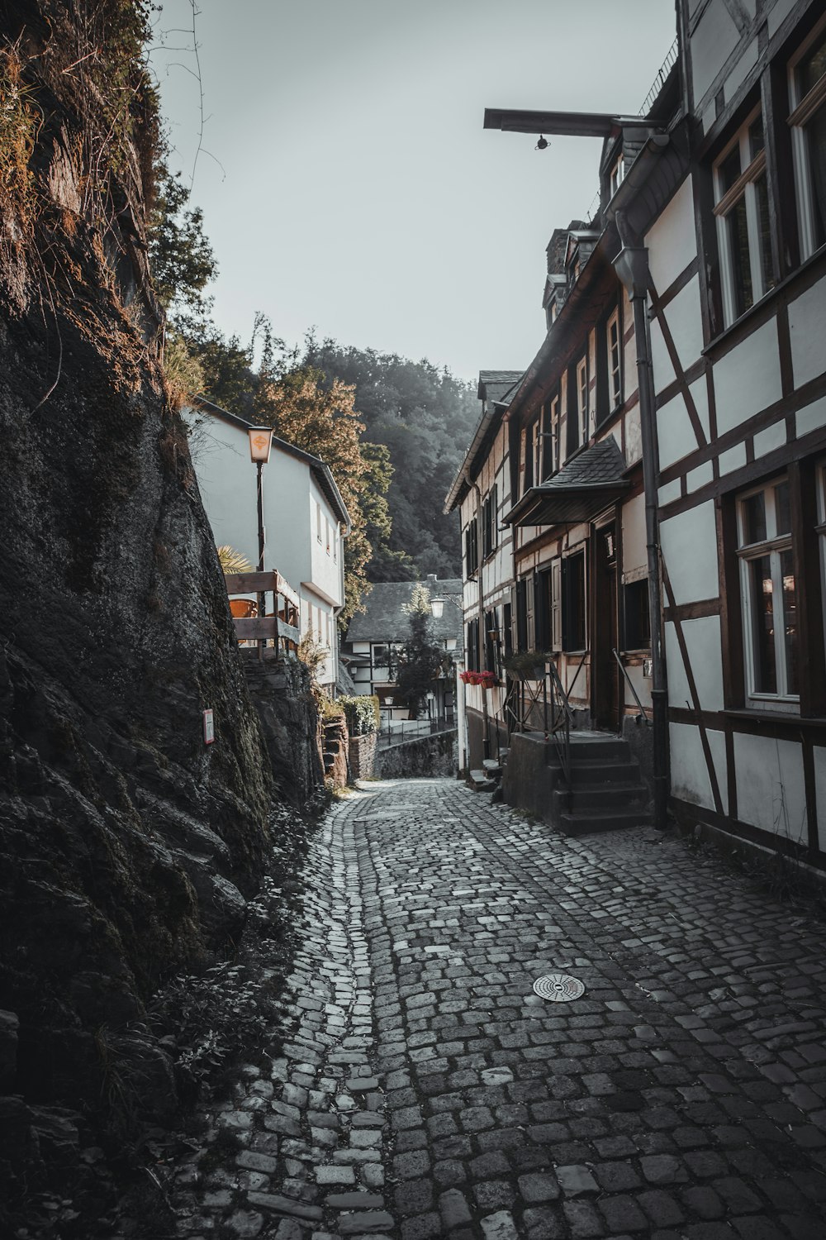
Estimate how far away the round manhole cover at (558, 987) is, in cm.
469.1
